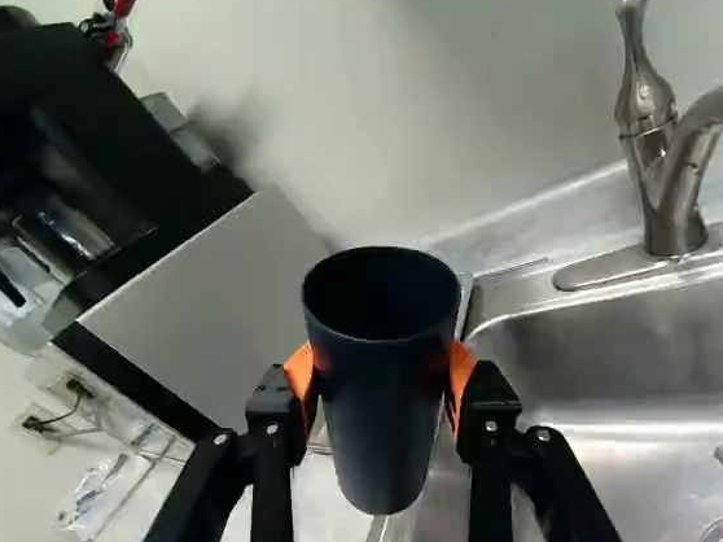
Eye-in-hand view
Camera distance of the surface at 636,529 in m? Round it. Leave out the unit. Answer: 0.31
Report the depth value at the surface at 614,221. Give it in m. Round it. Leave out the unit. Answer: 0.41
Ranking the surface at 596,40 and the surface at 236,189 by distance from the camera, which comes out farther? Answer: surface at 236,189
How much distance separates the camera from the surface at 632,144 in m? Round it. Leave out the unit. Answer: 0.29
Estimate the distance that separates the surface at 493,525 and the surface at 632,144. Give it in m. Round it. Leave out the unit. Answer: 0.37
